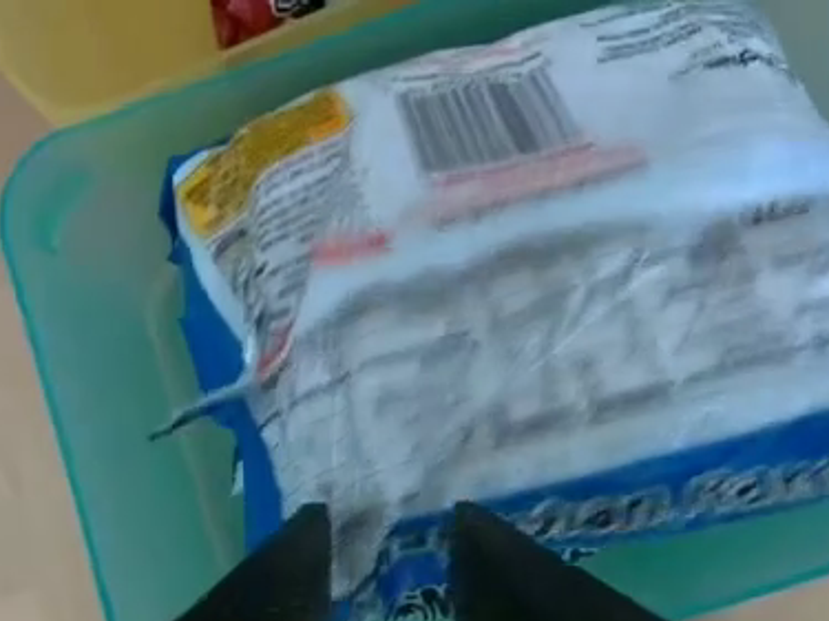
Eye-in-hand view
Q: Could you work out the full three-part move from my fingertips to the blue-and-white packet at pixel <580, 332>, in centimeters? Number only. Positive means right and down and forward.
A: [+3.4, -2.6, +2.1]
